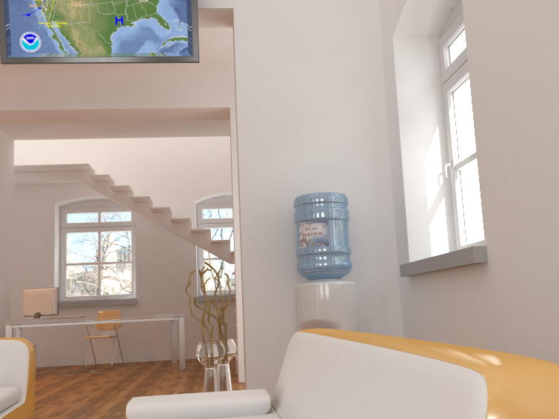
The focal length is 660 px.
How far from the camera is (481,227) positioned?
4.52m

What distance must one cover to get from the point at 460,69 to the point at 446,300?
155cm

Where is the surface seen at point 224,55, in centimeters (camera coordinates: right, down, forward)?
(-58, -162, 690)

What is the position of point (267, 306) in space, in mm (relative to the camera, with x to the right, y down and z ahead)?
(-83, 682, 4613)

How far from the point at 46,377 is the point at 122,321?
1.21m

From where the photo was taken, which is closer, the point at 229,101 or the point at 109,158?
the point at 229,101

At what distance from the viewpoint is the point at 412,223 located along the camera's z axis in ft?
14.7

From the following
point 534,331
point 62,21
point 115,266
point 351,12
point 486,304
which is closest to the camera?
point 534,331

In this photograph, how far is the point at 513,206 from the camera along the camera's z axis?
2831 mm

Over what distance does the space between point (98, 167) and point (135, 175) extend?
613 millimetres

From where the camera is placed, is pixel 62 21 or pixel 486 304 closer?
pixel 486 304

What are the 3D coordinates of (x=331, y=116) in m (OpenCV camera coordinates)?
(0.39, -0.69, 4.87)

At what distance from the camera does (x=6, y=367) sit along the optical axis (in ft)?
11.0

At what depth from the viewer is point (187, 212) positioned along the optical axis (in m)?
11.1

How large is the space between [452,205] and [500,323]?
1630mm

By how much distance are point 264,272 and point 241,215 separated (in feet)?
1.45

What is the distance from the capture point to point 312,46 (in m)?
4.94

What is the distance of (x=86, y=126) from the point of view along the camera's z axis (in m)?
9.24

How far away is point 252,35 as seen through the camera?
491 cm

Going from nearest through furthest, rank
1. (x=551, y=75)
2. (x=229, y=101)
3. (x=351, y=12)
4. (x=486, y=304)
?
(x=551, y=75), (x=486, y=304), (x=351, y=12), (x=229, y=101)

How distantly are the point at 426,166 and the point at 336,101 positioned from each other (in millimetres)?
853

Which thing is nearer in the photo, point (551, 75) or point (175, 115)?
point (551, 75)

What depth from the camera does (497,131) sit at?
2.97 metres
